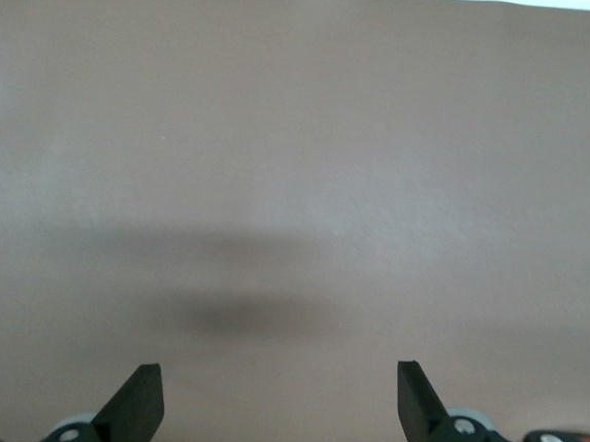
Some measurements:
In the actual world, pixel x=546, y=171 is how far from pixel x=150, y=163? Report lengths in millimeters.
391 millimeters or so.
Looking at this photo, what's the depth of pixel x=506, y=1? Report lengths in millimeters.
395 millimeters, roughly.
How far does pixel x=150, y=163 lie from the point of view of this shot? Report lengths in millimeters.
Its depth is about 400 millimeters.
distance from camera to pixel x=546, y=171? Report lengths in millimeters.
382 millimeters or so.
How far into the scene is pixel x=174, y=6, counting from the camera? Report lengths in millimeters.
About 406 millimeters.
